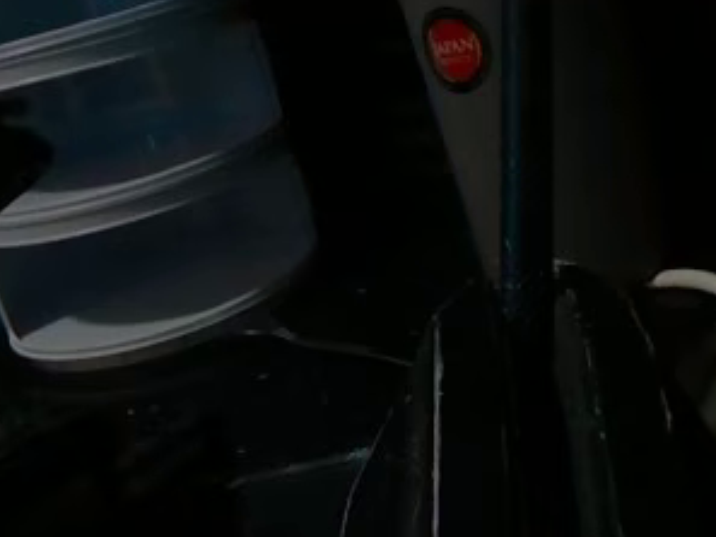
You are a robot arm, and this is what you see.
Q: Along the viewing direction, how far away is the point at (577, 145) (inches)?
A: 19.3 inches.
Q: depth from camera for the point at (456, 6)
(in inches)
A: 19.0 inches.
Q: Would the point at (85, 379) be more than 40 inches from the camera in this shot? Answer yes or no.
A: No.
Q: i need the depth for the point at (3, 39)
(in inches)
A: 23.4 inches.
